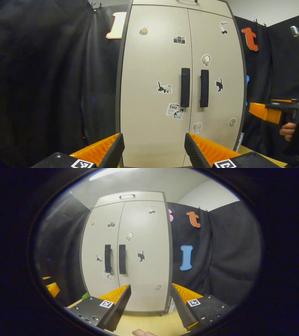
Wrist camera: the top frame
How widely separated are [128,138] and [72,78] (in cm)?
61.7

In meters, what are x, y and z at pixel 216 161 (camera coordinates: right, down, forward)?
(0.055, 0.075, 0.073)

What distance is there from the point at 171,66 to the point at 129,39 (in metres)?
0.186

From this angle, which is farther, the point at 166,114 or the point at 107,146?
the point at 166,114

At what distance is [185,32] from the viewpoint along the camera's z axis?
0.422m

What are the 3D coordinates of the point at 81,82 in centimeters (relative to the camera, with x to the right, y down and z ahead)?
(-50.7, -0.8, 83.0)

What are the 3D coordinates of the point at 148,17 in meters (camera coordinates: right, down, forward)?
(-0.005, -0.296, 0.427)

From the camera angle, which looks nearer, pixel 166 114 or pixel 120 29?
pixel 166 114

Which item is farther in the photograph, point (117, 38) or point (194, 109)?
point (117, 38)

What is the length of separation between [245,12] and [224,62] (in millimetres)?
978

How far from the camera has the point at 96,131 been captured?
0.824 metres

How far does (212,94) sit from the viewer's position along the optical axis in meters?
0.405

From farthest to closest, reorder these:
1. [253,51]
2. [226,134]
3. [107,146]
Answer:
[253,51] > [226,134] > [107,146]

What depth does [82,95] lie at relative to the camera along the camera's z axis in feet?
2.711

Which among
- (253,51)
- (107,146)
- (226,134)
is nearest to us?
(107,146)

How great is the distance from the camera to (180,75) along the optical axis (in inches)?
16.15

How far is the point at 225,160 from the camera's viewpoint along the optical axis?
0.065 m

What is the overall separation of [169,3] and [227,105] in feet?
1.783

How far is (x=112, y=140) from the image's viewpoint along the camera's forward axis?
0.128 meters

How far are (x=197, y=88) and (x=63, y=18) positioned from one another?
2.745ft

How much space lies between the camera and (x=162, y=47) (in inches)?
16.41

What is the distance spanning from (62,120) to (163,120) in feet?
2.125

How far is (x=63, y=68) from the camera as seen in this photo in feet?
2.094
